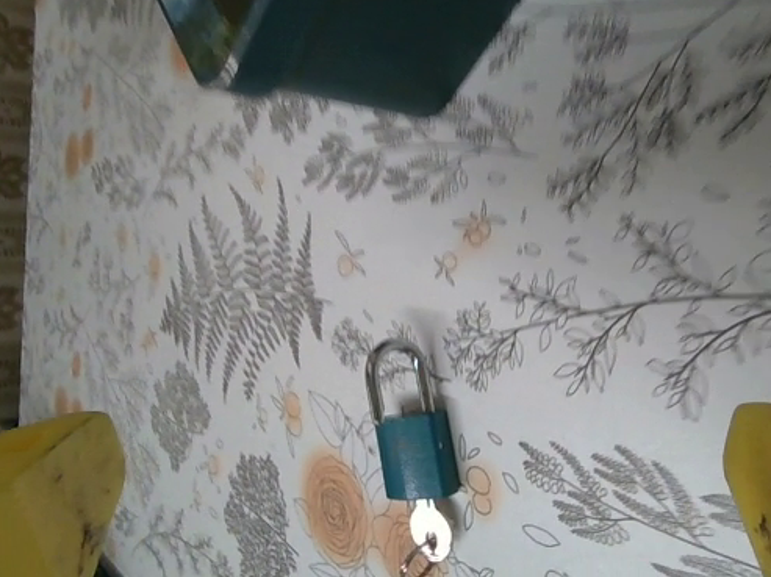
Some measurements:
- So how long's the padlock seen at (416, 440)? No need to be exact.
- About 2in
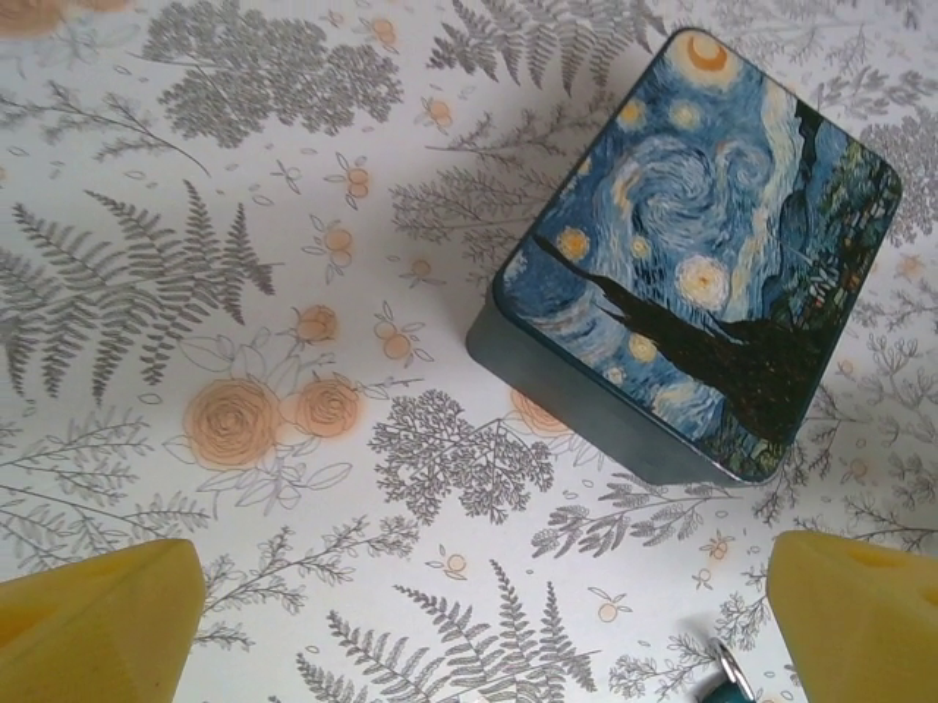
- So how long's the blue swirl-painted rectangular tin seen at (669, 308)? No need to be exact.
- About 7in
